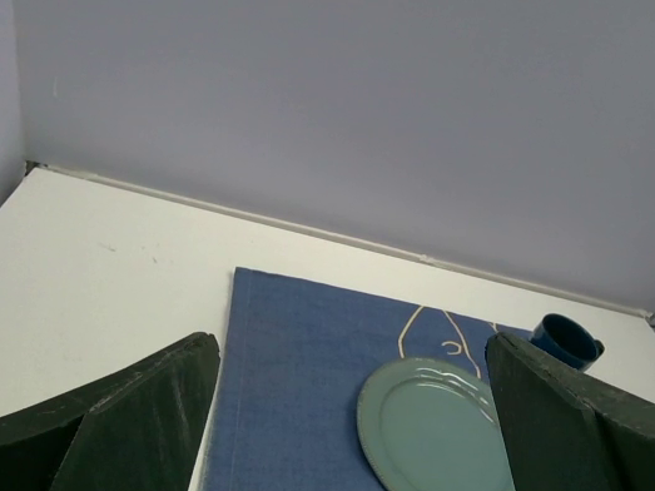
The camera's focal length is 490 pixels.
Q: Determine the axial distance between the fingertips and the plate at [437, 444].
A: approximately 12.3 cm
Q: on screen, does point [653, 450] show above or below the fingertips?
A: below
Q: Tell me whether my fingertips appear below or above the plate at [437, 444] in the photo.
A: above
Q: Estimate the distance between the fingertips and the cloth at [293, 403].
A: approximately 39.0 cm
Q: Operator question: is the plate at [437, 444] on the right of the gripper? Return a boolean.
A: true
